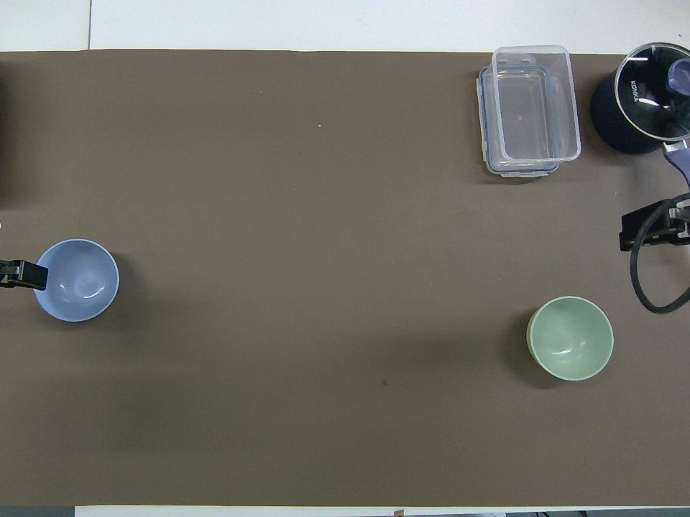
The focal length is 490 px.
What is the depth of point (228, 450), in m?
0.821
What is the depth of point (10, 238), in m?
0.857
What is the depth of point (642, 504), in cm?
81.1
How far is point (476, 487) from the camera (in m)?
0.814
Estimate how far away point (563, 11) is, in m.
0.913
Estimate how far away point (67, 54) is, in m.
0.896
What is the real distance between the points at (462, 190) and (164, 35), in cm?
61.4
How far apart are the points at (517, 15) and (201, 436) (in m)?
0.946
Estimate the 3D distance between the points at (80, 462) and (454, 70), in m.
0.942
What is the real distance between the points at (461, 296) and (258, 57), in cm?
56.0
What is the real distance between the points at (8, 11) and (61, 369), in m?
0.668
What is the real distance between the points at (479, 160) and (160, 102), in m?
0.581
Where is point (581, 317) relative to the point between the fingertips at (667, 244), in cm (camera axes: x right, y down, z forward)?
7.8, 11.2, 29.0
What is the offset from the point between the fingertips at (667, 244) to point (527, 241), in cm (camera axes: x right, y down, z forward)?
0.5, -1.4, 32.8
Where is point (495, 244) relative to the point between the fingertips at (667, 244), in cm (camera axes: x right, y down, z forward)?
-4.9, -1.0, 33.1
